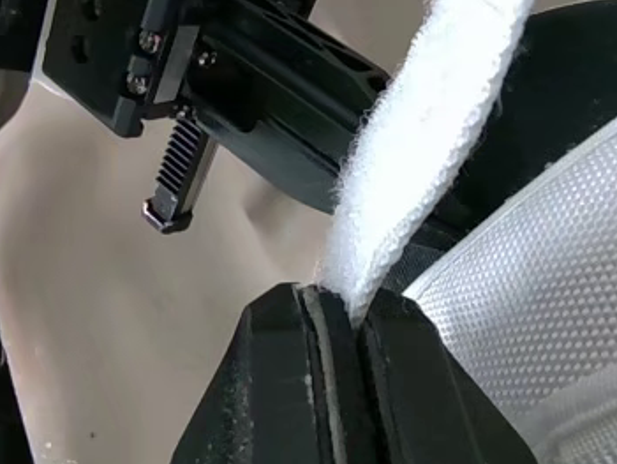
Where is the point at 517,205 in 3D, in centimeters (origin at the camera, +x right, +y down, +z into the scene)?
(3.6, -0.5, 12.2)

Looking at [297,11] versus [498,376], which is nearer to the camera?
[498,376]

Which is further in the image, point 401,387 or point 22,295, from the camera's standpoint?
point 22,295

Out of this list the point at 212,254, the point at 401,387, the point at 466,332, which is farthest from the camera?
the point at 212,254

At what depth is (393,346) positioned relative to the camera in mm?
72

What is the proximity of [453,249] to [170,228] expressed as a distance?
0.308 feet

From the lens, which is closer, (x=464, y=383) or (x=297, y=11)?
(x=464, y=383)

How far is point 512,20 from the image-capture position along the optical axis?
75 millimetres

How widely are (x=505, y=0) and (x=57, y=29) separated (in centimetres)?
10.4

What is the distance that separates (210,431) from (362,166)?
42mm

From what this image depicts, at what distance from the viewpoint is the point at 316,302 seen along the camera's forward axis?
7.9 centimetres

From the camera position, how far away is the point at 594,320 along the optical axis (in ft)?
0.328

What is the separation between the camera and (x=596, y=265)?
0.104 m

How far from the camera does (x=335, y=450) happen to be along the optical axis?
0.061 m

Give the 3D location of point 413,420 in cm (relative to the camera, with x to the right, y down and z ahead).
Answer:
(1.0, 1.7, 6.4)

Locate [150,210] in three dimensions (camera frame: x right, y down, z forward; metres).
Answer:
(-0.046, -0.006, 0.197)

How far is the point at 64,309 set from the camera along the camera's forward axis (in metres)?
0.289

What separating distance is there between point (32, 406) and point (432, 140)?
267mm

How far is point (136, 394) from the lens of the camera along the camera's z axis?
9.85 inches

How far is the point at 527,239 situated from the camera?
117 millimetres

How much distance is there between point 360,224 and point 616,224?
0.044 meters

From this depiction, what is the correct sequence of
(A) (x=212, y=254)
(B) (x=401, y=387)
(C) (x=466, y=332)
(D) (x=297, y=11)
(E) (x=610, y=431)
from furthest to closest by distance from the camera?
1. (A) (x=212, y=254)
2. (D) (x=297, y=11)
3. (C) (x=466, y=332)
4. (E) (x=610, y=431)
5. (B) (x=401, y=387)

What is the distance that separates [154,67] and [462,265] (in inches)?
2.87
